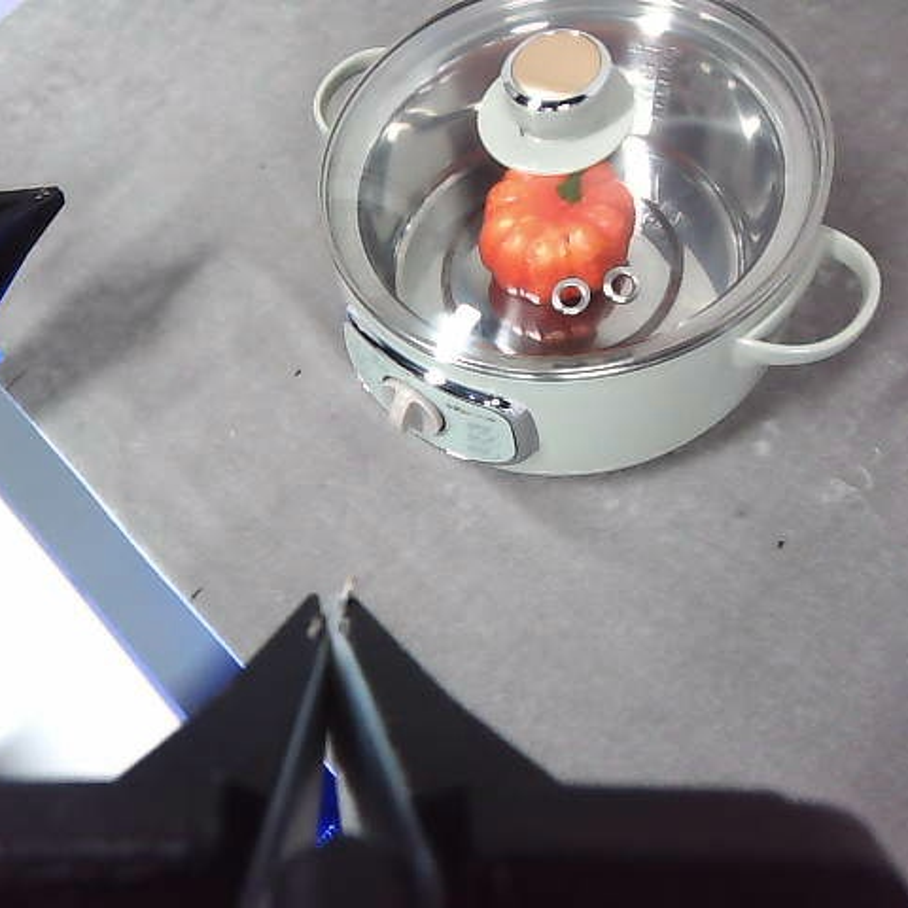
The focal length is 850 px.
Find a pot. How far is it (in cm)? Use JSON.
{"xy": [708, 114], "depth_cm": 44.7}
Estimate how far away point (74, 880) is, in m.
0.05
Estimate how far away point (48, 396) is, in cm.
60.0
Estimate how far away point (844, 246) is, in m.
0.38
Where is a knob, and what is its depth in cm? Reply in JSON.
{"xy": [557, 112], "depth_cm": 36.9}
